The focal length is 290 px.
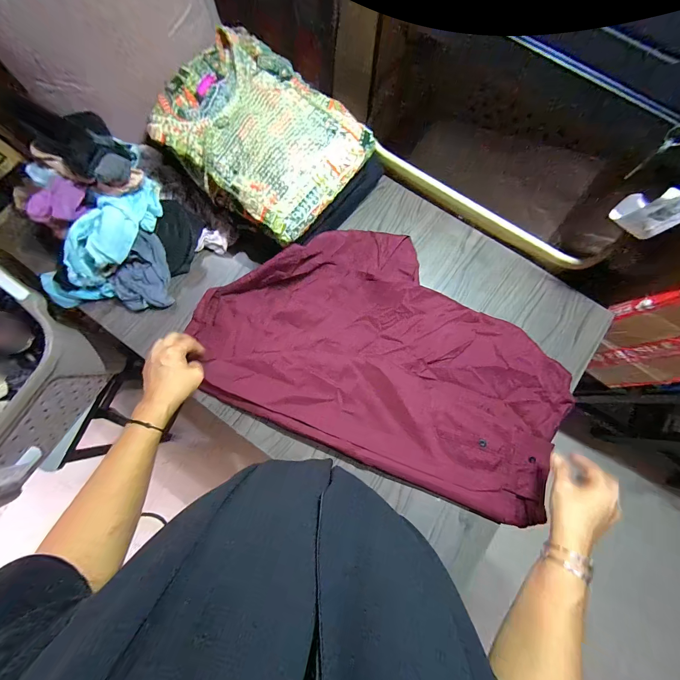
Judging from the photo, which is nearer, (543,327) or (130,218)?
(130,218)

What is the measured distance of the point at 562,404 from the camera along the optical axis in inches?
20.15

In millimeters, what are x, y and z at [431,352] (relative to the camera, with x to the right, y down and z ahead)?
(166, 24, 528)

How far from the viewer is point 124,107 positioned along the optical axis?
47.0cm

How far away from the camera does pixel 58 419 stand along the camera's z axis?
2.194ft

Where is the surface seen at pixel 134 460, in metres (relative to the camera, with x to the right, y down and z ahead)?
(-0.254, 0.150, 0.358)

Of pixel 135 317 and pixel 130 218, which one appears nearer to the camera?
pixel 130 218

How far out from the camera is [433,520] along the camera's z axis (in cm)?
49.2

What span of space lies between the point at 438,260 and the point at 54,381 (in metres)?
0.81

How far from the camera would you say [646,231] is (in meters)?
0.40

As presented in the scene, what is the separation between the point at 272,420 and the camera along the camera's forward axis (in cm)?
49.9

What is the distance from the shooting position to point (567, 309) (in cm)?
56.4

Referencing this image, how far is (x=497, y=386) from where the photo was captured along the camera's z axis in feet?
1.72

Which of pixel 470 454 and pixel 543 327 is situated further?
pixel 543 327

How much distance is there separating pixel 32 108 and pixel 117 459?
0.54 meters

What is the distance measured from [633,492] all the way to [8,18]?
2.42 m

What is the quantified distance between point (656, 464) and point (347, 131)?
1.81 metres

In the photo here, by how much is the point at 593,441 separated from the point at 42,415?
83.08 inches

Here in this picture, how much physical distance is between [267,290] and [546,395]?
543 mm

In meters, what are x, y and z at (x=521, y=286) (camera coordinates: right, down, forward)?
(0.361, -0.107, 0.575)

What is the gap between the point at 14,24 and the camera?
0.38 metres
